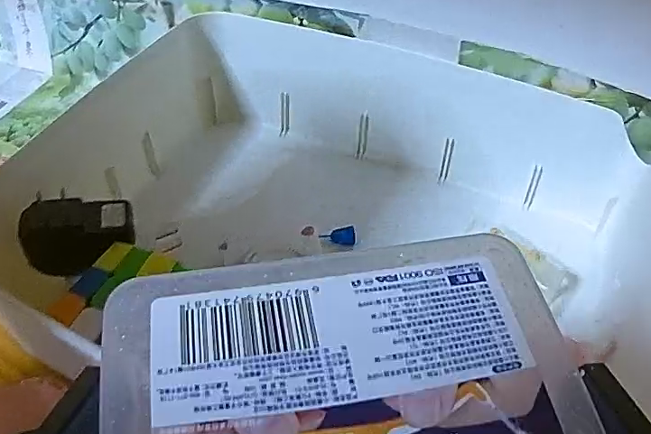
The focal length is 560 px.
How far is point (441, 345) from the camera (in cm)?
10.0
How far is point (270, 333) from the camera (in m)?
0.10
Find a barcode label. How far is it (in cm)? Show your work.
Pixel: (246, 327)
Edges: (179, 336), (314, 319)
Apparent size = sqrt((314 - 179)^2 + (336 - 319)^2) = 136 px
Real size: about 2.6 cm
Distance from the camera = focal length * real size / apparent size = 560 * 2.6 / 136 = 10.7 cm
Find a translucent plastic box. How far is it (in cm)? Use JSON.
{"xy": [305, 417], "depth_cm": 9.0}
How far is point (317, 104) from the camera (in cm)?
37.6
